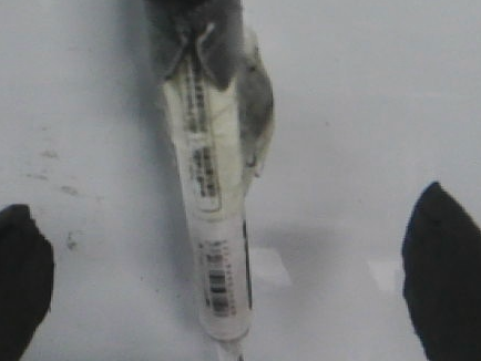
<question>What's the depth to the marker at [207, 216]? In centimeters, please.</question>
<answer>around 13.4 cm</answer>
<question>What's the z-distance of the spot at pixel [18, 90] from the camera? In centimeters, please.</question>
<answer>around 14.1 cm</answer>
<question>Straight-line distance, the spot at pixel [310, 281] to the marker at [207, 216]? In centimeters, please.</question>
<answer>around 5.7 cm</answer>
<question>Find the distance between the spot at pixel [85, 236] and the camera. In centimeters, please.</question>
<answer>around 16.3 cm</answer>
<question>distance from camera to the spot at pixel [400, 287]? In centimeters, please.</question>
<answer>around 18.0 cm</answer>
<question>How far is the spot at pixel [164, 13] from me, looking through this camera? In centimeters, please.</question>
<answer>around 10.6 cm</answer>
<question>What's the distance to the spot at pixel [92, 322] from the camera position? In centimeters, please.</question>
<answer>around 17.7 cm</answer>
